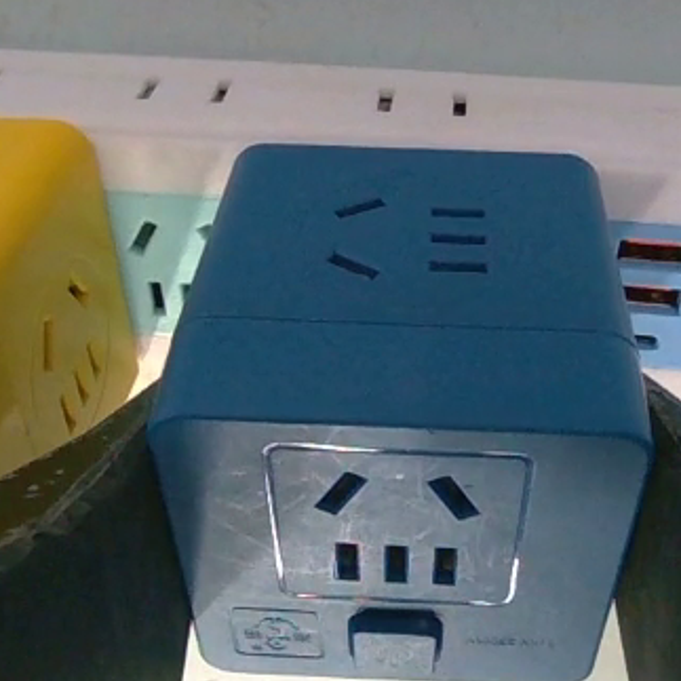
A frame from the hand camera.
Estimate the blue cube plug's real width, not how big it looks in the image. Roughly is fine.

I'd say 0.05 m.

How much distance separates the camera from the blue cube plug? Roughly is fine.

Somewhere near 0.10 m.

